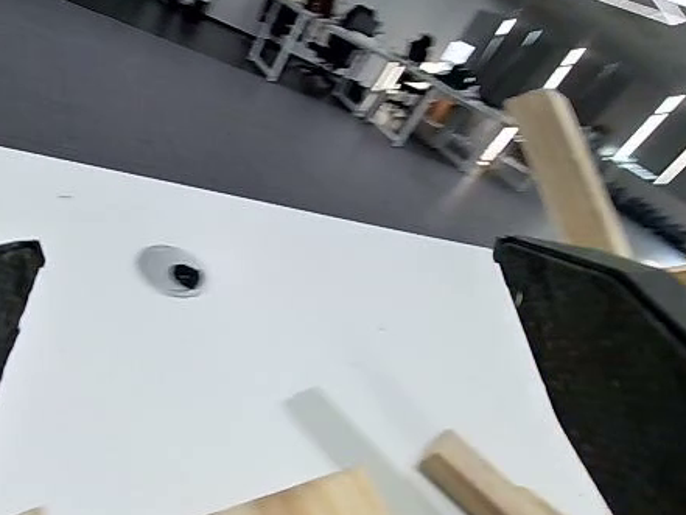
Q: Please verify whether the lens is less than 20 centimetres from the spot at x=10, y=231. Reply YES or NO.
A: NO
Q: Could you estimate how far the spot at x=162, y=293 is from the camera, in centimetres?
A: about 33.9 centimetres
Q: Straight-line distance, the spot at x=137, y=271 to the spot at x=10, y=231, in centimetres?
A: about 8.6 centimetres
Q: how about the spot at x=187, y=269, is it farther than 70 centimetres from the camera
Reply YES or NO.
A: NO
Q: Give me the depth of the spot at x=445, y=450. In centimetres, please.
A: about 34.3 centimetres
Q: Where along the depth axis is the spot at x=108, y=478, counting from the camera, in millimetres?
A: about 219 millimetres
